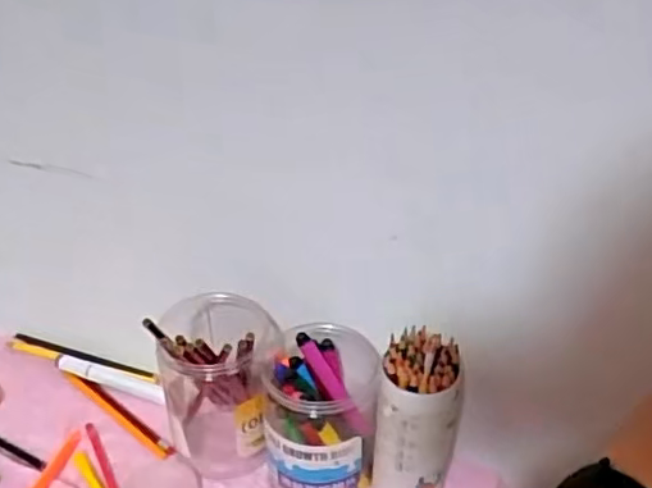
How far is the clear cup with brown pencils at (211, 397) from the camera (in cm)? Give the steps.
Endpoints: (218, 292), (218, 478)
True size ≈ 17.1 cm
Size in pixels = 478 − 292 = 186 px
Focal length ≈ 740 px
Distance from the camera = focal length × true size / size in pixels = 740 × 17.1 / 186 = 68.0 cm
